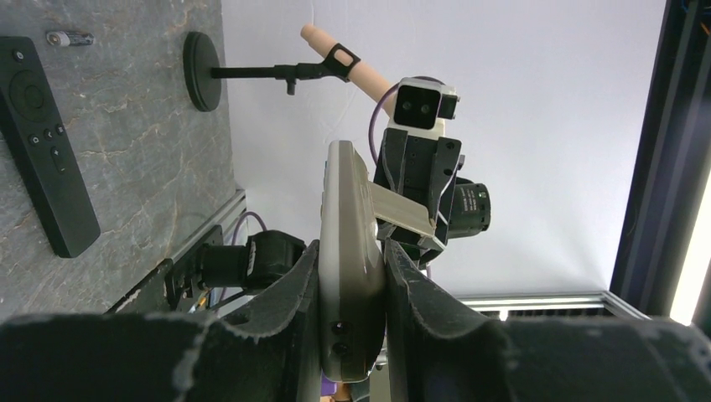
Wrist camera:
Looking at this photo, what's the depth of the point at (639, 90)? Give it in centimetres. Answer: About 81.9 centimetres.
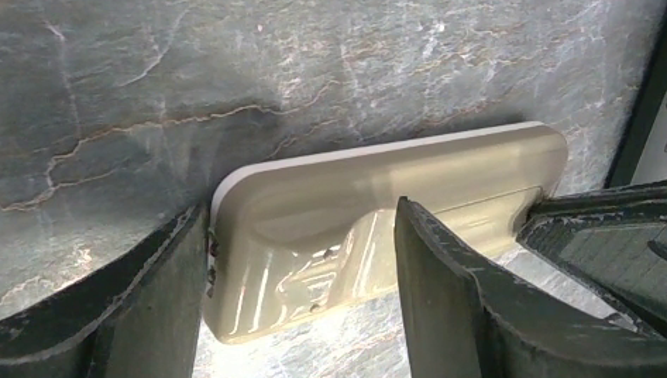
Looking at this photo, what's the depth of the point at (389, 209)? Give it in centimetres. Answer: About 16.3 centimetres.
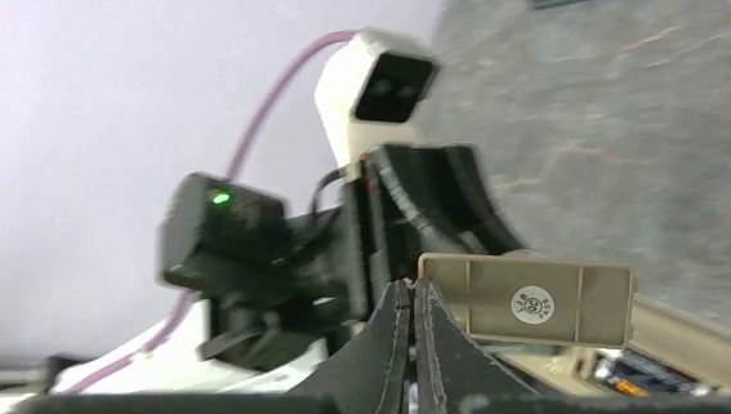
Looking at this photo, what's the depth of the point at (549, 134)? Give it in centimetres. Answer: About 48.9 centimetres.
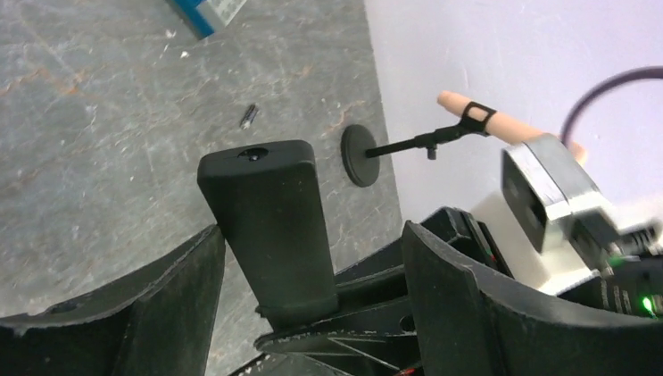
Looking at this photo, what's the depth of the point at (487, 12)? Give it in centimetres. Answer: About 77.0 centimetres.
